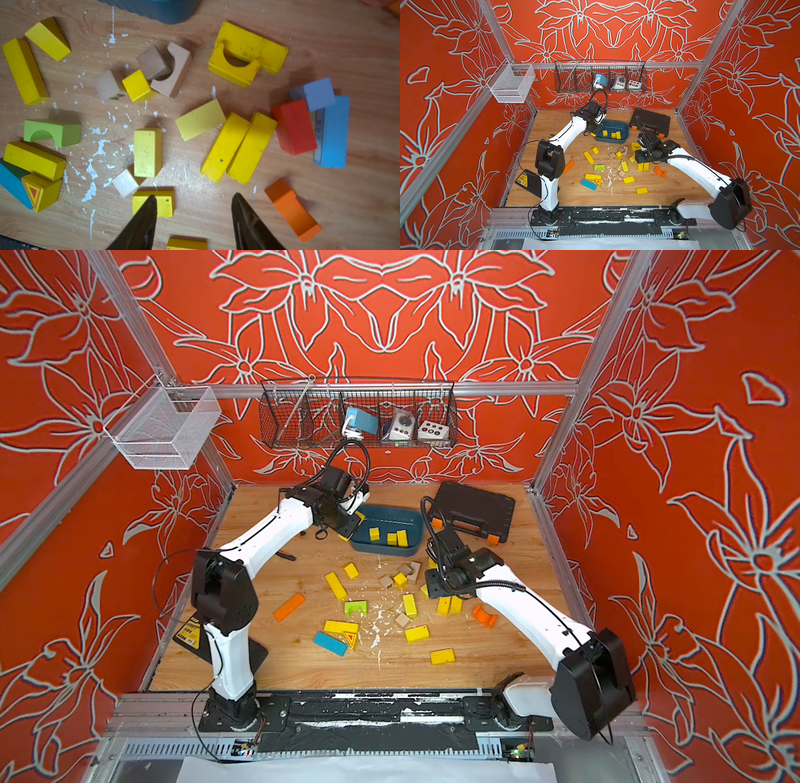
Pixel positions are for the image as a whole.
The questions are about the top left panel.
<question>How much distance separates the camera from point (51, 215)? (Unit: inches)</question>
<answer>Looks like 9.4 inches.</answer>
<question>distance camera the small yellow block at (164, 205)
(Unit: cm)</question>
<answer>Looks like 20.3 centimeters.</answer>
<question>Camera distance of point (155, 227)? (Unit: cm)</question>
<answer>The depth is 8.0 centimeters.</answer>
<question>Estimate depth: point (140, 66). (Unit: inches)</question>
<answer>The camera is 7.1 inches from point (140, 66).</answer>
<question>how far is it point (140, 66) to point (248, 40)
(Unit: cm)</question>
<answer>~14.4 centimeters</answer>
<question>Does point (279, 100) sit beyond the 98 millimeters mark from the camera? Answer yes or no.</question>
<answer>yes</answer>
